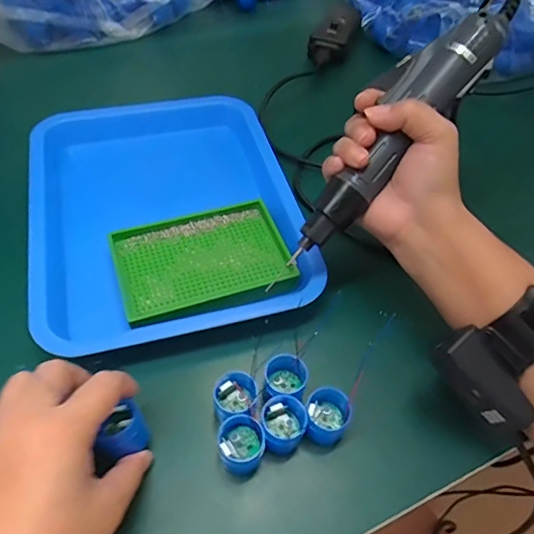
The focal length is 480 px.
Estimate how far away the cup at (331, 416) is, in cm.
32.2
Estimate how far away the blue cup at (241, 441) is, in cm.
31.0
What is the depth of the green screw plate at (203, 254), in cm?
39.5
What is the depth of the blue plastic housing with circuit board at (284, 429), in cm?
31.6
